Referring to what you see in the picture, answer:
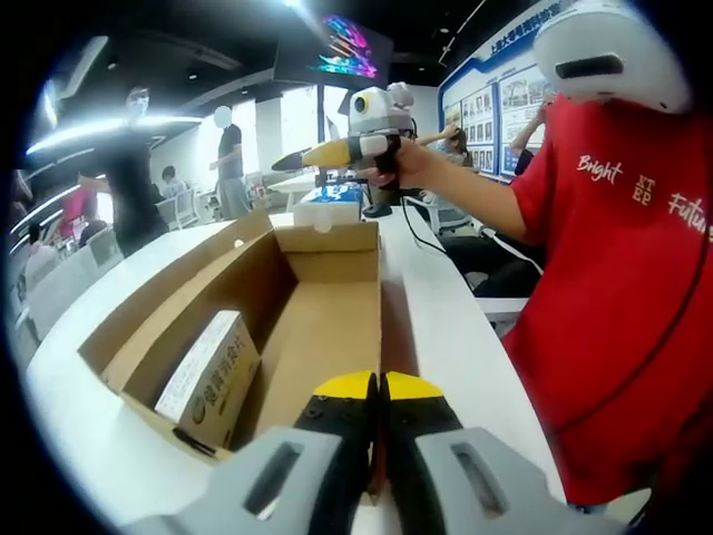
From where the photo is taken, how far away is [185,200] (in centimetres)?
241.3

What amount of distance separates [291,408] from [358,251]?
0.763 feet

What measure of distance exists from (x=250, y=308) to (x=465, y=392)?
23.9cm

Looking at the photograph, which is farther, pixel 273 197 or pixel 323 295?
pixel 273 197

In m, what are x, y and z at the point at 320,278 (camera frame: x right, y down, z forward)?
(-0.077, 0.011, 0.348)

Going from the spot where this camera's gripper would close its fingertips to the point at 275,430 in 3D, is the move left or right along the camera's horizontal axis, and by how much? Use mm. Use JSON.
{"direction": "left", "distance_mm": 28}

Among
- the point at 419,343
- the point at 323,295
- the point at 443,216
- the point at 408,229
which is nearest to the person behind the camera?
the point at 419,343

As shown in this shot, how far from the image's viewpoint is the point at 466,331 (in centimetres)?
25.4

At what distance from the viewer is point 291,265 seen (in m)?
0.35

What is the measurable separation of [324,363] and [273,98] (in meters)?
4.94

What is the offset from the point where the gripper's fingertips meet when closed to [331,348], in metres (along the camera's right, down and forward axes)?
(-0.038, 0.027, 0.100)

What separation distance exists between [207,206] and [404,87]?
12.874ft

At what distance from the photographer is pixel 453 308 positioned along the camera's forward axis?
0.29 meters

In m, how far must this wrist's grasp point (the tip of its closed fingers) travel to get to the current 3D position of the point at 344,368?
0.09

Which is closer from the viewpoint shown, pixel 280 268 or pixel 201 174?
pixel 280 268

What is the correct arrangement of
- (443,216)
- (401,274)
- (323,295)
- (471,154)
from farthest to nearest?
(471,154) > (443,216) > (401,274) > (323,295)

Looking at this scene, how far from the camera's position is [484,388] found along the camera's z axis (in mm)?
180

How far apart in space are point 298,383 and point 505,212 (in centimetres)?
37.7

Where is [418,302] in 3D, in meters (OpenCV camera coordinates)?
(0.063, 0.042, 0.310)

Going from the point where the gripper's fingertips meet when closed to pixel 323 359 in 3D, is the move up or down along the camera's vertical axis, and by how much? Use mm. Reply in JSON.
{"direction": "down", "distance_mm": 35}

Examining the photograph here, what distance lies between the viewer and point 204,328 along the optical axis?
0.16 m

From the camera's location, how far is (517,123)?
1.49 meters

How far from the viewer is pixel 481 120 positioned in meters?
2.17

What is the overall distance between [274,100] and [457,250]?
456.3cm

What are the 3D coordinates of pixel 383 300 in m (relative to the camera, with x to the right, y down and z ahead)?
(0.016, 0.040, 0.317)

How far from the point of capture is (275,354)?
0.22 meters

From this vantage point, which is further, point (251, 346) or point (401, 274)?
point (401, 274)
